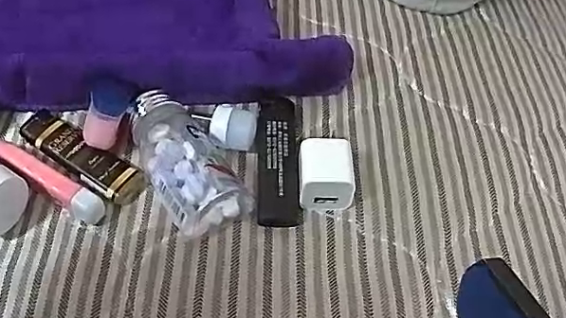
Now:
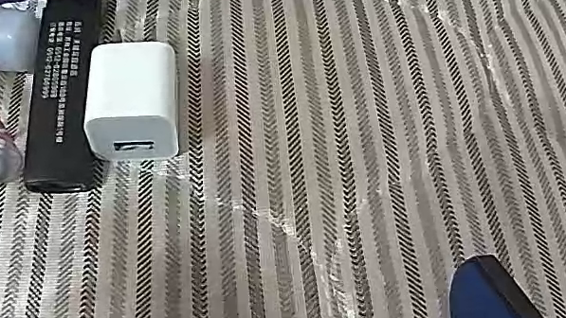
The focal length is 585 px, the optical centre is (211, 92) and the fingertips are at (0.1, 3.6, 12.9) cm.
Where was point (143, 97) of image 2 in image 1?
[340, 172]
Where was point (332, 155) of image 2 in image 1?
[437, 212]
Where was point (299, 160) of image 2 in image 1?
[418, 214]
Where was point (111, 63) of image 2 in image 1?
[316, 150]
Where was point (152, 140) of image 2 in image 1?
[337, 197]
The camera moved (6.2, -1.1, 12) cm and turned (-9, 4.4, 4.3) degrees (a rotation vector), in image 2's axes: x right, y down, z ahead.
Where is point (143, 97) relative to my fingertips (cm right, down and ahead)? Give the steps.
Same point in image 1: (340, 172)
Lens distortion: small
With the camera's turn undone = (340, 172) rotated by (9, -4.4, -4.3) degrees = (295, 71)
Shift in x = 295 - 143 = 152 px
Pixels from centre = 295 - 211 = 84 px
Depth = (focal length * move right - pixels from centre * move ahead) / shift = (585 * 6.2 - 84 * 12) / 152 = (3627 - 1008) / 152 = 2619 / 152 = 17.2 cm
Right of the camera = (x - centre x) * depth / focal length = (143 - 211) * 17.2 / 585 = -2.0 cm
Down from the camera = (y - centre y) * depth / focal length = (97 - 92) * 17.2 / 585 = 0.1 cm
From the fingertips = (right, down, depth) - fingertips = (-2.0, 0.1, 17.2) - (0.1, 3.6, 12.9) = (-2.1, -3.5, 4.3) cm
If I closed now, would that point be between the fingertips? no
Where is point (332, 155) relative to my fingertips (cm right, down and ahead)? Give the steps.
Same point in image 1: (437, 212)
Lens distortion: too large to triangulate
Estimated depth ~ 18.5 cm
Right of the camera = (x - centre x) * depth / focal length = (332 - 211) * 18.5 / 585 = 3.8 cm
Down from the camera = (y - centre y) * depth / focal length = (155 - 92) * 18.5 / 585 = 2.0 cm
From the fingertips = (right, down, depth) - fingertips = (3.8, 2.0, 18.5) - (0.1, 3.6, 12.9) = (3.7, -1.6, 5.6) cm
If I closed now, would that point be between the fingertips? no
